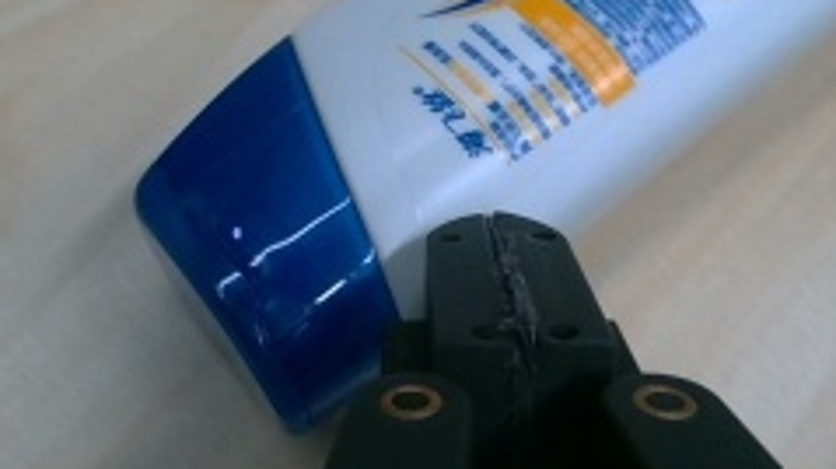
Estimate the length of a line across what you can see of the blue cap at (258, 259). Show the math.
Physical size ≈ 2.5 cm
Edges: (203, 299), (349, 197)
Size in the image = √((349 − 203)² + (299 − 197)²) = 178 px
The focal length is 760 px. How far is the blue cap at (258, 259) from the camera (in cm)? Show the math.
Depth = focal length × physical size / size in the image = 760 × 2.5 / 178 = 10.7 cm
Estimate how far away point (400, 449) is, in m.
0.07
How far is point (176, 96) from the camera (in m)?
0.15
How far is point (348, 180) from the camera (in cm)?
11.1
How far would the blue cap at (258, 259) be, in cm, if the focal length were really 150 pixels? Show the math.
Depth = focal length × physical size / size in the image = 150 × 2.5 / 178 = 2.1 cm
